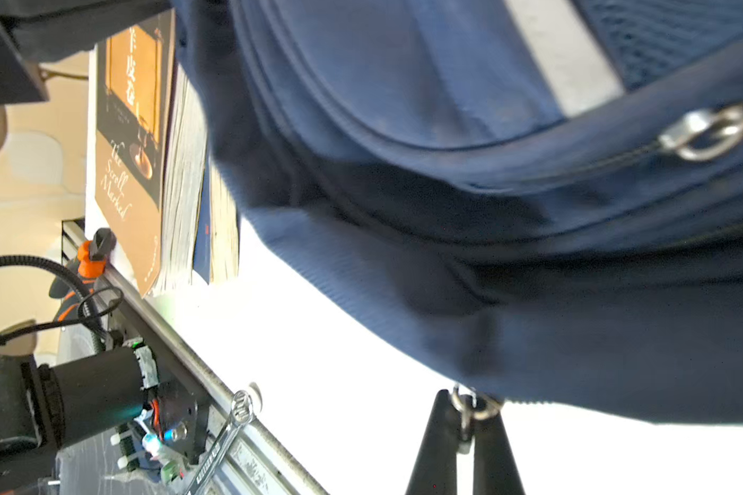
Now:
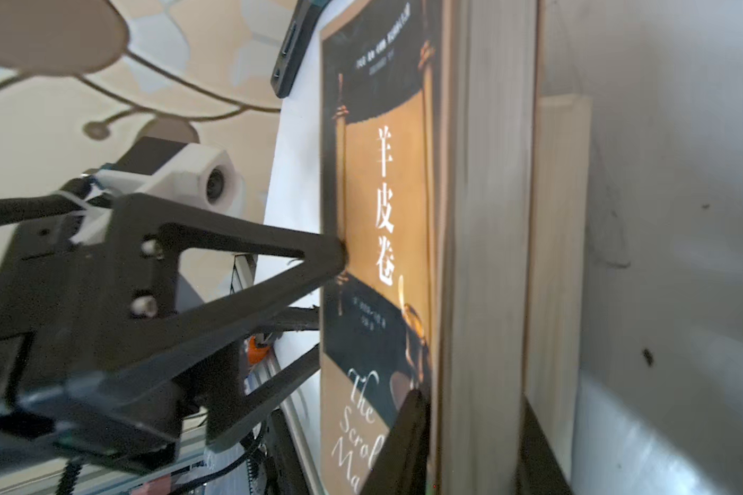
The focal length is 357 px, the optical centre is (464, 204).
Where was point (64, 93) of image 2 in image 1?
out of view
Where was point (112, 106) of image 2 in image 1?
out of view
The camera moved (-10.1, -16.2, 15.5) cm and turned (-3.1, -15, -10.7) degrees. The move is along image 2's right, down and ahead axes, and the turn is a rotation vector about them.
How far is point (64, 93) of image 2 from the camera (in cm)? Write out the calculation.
Match in image 1: out of view, so can't triangulate
Depth by eye ≈ 31.0 cm
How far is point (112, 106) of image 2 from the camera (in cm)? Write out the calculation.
Match in image 1: out of view, so can't triangulate
Depth by eye ≈ 33.2 cm
